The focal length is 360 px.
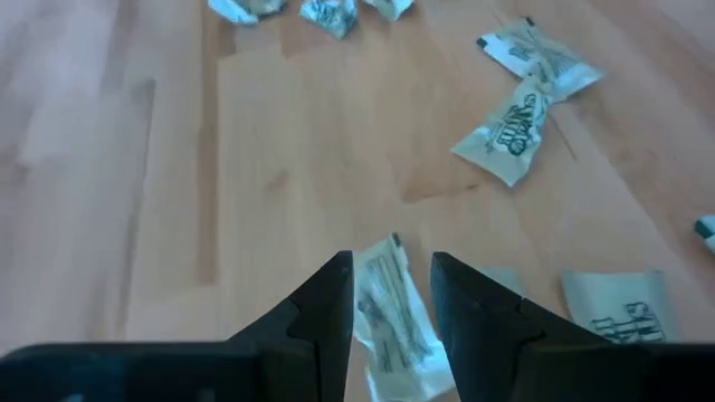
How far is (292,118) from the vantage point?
19.7cm

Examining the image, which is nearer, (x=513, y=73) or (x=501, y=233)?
(x=501, y=233)

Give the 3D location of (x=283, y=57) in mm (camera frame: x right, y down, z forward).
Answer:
(-48, -92, 225)

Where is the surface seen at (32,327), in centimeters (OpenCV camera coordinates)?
(-14.9, 5.6, 16.3)

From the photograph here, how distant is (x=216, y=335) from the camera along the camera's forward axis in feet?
0.479

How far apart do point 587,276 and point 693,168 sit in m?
0.067

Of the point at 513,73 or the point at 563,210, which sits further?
the point at 513,73

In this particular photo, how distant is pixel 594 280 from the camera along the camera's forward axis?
0.423 feet

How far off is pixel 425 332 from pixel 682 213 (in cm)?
10.8

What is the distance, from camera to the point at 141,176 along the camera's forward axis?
7.76 inches

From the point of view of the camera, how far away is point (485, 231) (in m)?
0.147

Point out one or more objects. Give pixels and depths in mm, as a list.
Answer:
- crumpled pale green-and-white Stevia sachet (393, 325): 132 mm

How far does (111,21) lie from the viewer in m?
0.285

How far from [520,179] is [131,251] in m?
0.184

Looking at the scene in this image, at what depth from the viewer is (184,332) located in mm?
149

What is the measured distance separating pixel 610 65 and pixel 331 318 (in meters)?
0.191

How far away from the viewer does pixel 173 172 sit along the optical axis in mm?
194

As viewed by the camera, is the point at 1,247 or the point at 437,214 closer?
the point at 437,214
